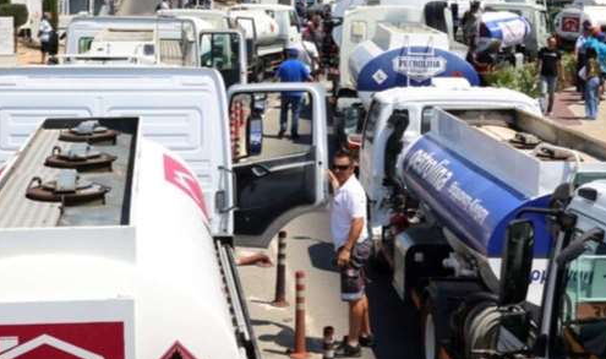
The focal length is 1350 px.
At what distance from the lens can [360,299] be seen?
11.4m

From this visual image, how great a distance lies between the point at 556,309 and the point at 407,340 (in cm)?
597

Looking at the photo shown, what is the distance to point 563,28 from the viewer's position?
153ft

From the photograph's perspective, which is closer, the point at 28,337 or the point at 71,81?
the point at 28,337

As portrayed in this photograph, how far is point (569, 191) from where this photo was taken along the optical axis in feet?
23.8

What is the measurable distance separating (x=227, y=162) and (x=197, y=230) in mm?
3621

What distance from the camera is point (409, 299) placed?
11.8m

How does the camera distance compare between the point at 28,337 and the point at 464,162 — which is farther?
the point at 464,162

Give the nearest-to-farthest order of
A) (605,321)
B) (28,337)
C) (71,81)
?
1. (28,337)
2. (605,321)
3. (71,81)

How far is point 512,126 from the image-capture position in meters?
14.0

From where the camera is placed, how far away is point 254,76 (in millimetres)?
33570

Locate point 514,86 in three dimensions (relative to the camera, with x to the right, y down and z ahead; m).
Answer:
(4.37, -1.92, 27.71)

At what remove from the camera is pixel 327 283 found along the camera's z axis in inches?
578

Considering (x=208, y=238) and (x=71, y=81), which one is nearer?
(x=208, y=238)

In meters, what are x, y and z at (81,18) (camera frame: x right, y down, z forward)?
(-3.50, -2.53, 21.29)

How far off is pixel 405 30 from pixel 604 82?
9.78 metres

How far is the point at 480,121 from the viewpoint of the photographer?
14056 millimetres

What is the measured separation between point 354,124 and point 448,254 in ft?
27.5

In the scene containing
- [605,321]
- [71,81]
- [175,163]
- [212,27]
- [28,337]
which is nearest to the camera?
[28,337]

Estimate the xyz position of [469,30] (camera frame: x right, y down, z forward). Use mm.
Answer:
(4650, -4170, 37475)

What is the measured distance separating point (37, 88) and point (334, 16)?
35.6m

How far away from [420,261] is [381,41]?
13.2 meters

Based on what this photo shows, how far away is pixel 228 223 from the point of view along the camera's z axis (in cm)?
1062
